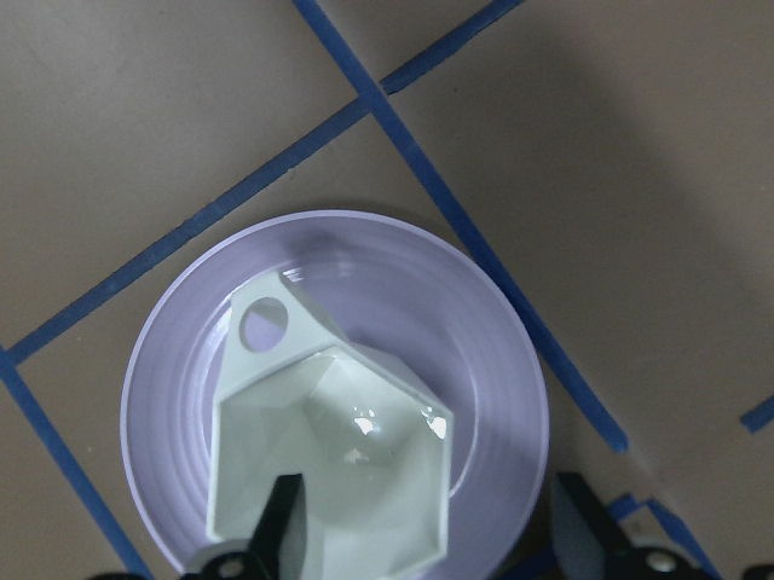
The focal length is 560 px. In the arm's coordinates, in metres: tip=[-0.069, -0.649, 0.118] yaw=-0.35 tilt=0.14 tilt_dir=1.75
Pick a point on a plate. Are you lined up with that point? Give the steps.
Plate: pixel (406, 296)
Spot straight below the gripper: (433, 459)
Offset right in the image: about -0.011 m
Offset up in the image: about 0.058 m
Image right, in the arm's axes = (cos(yaw), sin(yaw)) = (cos(-0.35), sin(-0.35)) = (0.939, -0.343)
Image up, in the arm's axes = (-sin(yaw), cos(yaw)) = (0.343, 0.939)
Move = offset right * image right + offset up * image up = -0.011 * (0.939, -0.343) + 0.058 * (0.343, 0.939) = (0.010, 0.058) m
New position = tip + move = (-0.069, -0.649) + (0.010, 0.058) = (-0.059, -0.591) m
Distance to move = sqrt(0.010^2 + 0.058^2) = 0.059 m
Lined up (within 0.02 m)? 0.059 >= 0.02, so no
